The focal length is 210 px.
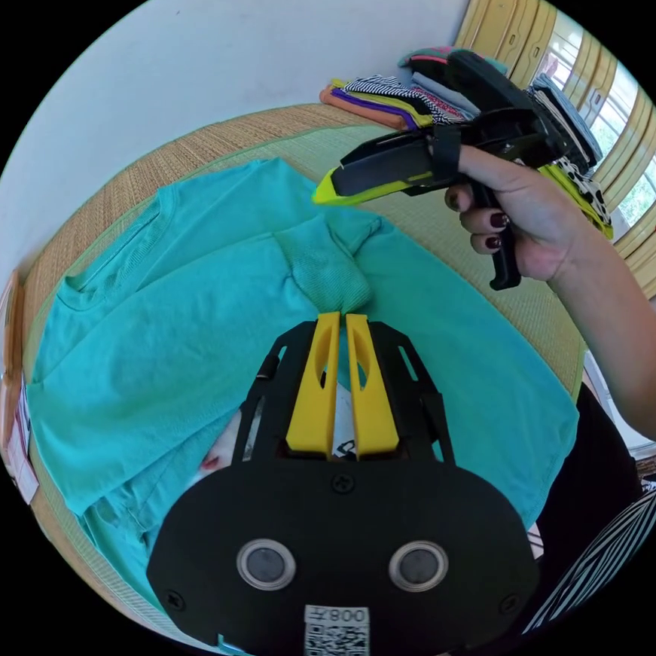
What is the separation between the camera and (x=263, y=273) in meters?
0.272

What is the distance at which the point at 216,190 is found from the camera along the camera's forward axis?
0.332 metres

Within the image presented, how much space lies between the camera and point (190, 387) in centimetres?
21.6

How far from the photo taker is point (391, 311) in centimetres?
27.2

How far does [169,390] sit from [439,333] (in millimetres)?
355

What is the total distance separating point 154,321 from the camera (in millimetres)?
230

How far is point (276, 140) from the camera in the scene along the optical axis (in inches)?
17.70

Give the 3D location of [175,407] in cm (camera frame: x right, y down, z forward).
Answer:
(-18.1, 9.2, 20.2)

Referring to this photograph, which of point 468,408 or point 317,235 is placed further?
point 317,235

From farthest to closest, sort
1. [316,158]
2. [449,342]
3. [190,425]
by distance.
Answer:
[316,158] > [449,342] > [190,425]

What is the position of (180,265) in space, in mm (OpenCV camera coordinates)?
(-224, -92, 268)

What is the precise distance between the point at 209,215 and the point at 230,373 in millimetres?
273

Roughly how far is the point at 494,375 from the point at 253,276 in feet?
1.209

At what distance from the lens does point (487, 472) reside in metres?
0.194

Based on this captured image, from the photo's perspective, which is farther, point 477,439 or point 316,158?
point 316,158

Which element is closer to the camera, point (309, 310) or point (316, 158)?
point (309, 310)

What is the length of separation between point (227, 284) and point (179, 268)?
3.45 inches

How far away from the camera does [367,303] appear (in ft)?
0.902

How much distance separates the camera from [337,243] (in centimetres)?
30.1

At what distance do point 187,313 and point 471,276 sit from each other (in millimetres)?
446

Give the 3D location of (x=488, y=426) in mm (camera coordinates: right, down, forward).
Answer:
(216, 137, 218)

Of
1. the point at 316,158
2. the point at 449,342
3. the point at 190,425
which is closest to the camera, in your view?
the point at 190,425

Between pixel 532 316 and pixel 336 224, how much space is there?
0.421m
